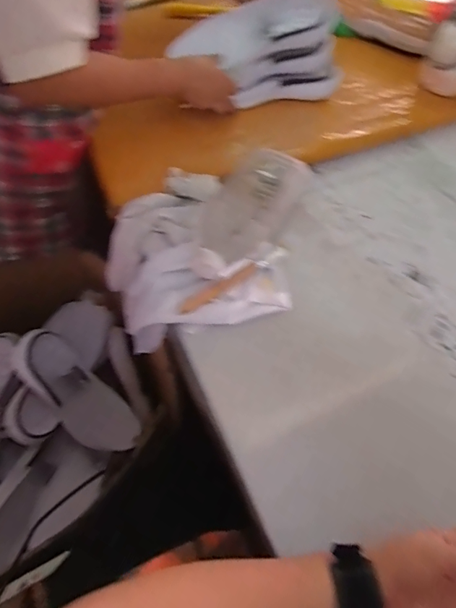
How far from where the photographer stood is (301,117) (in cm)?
71.9

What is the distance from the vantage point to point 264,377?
0.509 metres

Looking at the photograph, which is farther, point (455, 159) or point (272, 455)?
point (455, 159)

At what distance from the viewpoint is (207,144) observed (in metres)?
0.647

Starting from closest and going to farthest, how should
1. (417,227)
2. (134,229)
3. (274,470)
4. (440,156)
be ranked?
(274,470)
(134,229)
(417,227)
(440,156)

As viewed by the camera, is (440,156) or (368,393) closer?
(368,393)

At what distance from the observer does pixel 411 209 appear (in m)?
0.690

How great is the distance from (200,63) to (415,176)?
41.6 centimetres

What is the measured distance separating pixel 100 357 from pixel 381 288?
61.9 centimetres

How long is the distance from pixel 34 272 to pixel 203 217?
0.538m

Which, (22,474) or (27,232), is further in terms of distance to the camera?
(22,474)

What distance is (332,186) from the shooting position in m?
0.689

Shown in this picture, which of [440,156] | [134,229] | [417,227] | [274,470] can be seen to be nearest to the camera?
[274,470]

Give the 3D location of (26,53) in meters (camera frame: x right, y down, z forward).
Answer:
(-0.236, -0.292, 0.457)

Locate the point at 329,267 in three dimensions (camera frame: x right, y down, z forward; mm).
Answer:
(138, -52, 580)

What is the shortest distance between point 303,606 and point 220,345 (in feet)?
0.797

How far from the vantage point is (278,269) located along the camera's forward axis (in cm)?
55.1

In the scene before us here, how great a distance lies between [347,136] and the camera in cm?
72.9

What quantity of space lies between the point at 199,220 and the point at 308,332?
20.0 cm

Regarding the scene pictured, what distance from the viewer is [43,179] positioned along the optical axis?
64.2 centimetres

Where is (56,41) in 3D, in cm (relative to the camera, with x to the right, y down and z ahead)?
(-20.3, -30.9, 46.0)

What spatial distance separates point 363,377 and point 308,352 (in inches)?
2.61

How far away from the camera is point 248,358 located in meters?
0.514
